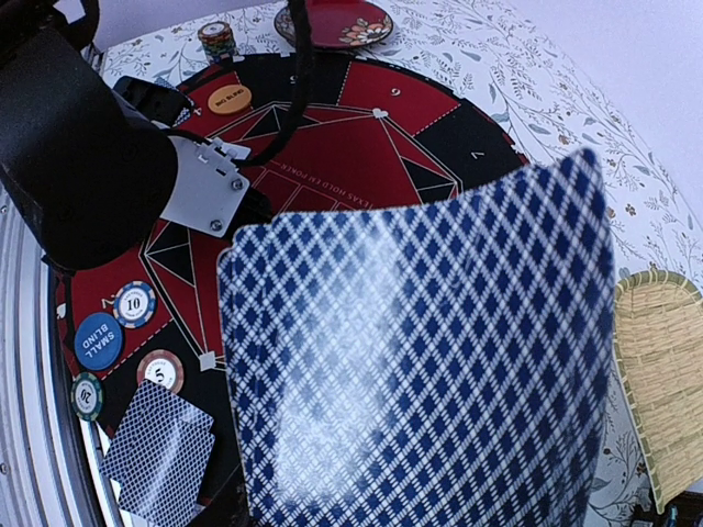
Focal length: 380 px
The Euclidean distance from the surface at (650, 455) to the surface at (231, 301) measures 33.0 cm.
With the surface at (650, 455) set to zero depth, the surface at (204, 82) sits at 17.2 cm.
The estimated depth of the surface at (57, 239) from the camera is 8.9 cm.
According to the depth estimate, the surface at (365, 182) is 33.0 cm from the camera.
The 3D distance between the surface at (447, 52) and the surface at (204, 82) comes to 31.6 cm.
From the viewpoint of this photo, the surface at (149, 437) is 21.8 cm away.
